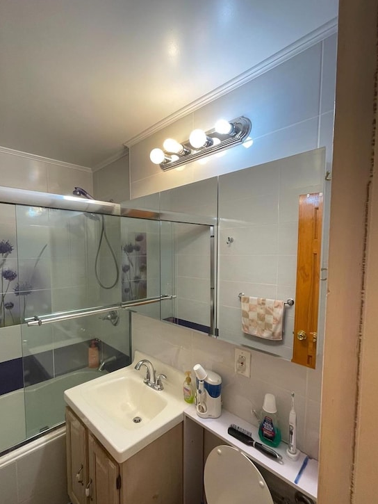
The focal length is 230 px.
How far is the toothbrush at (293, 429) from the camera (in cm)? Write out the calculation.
Opposite edges: (293, 392), (292, 458)
Real size across the view ≈ 25.6 cm
Size in the image = √((293 - 292)² + (458 - 392)²) = 66 px
Depth = focal length · real size / size in the image = 230 · 25.6 / 66 = 89.2 cm
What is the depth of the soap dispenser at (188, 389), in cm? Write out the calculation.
Opposite edges: (187, 371), (189, 404)
Real size across the view ≈ 18.0 cm
Size in the image = √((189 - 187)² + (404 - 371)²) = 33 px
Depth = focal length · real size / size in the image = 230 · 18.0 / 33 = 125.5 cm
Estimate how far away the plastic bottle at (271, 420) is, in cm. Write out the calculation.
Opposite edges: (267, 393), (275, 447)
Real size across the view ≈ 23.0 cm
Size in the image = √((275 - 267)² + (447 - 393)²) = 55 px
Depth = focal length · real size / size in the image = 230 · 23.0 / 55 = 96.2 cm
